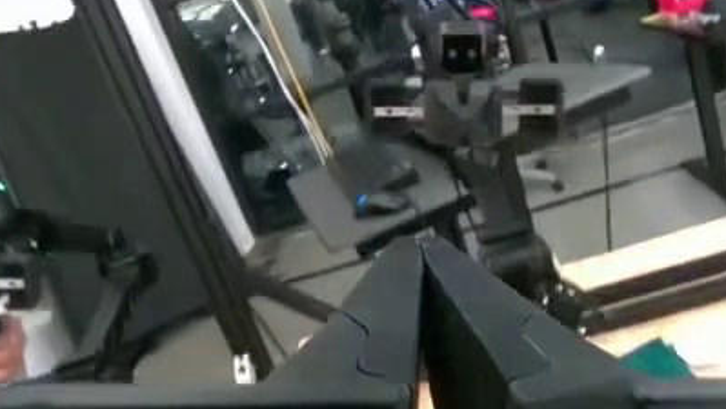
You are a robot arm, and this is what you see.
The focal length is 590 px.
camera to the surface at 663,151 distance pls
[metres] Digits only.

3.187

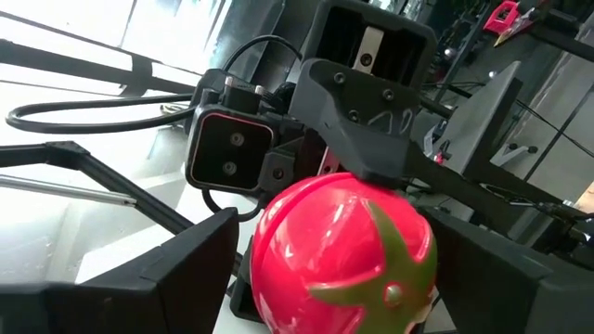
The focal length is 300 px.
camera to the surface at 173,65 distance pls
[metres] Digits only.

1.519

